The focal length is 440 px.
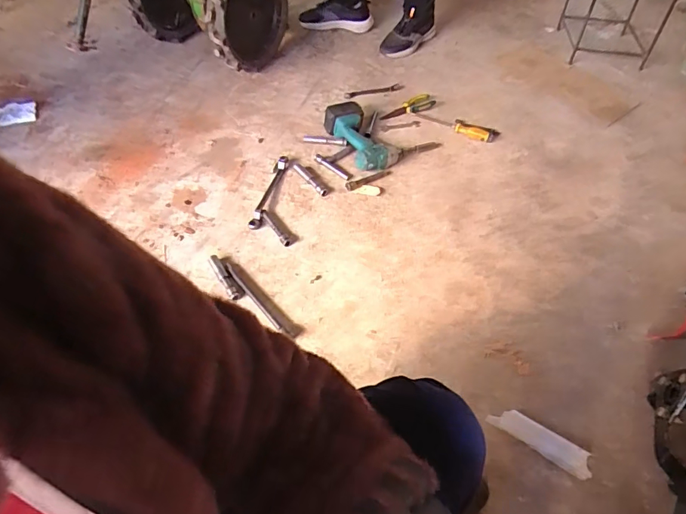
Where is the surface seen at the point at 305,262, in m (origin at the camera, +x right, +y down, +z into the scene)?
(-0.088, 0.012, 1.072)

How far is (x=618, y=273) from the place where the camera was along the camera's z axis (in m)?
1.077

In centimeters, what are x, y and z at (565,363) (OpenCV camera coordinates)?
(47.8, 22.9, 93.2)

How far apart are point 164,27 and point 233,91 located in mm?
449

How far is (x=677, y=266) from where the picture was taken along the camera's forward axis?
3.486 ft

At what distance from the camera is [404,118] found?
1418 millimetres

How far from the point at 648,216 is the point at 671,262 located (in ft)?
0.554

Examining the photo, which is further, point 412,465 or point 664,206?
point 664,206

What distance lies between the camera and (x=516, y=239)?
1123 mm

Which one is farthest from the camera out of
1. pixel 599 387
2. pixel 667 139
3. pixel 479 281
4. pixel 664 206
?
pixel 667 139

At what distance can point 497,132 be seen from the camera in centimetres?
138.9

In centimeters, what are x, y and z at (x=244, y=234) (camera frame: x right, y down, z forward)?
(-24.7, -5.8, 112.8)

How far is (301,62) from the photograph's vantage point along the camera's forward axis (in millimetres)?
1634

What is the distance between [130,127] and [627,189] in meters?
1.491

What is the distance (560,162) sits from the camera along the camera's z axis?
1329 mm

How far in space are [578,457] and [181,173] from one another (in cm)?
114.6

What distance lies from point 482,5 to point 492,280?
142.2 cm

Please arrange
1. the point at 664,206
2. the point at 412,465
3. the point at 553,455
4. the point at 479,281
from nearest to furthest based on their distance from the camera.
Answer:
the point at 412,465 < the point at 553,455 < the point at 479,281 < the point at 664,206

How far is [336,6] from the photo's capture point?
5.502 feet

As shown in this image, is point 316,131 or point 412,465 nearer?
point 412,465

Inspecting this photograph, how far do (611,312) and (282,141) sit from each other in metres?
0.993

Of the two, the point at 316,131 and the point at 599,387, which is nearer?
the point at 599,387

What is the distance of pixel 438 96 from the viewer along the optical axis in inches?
61.15
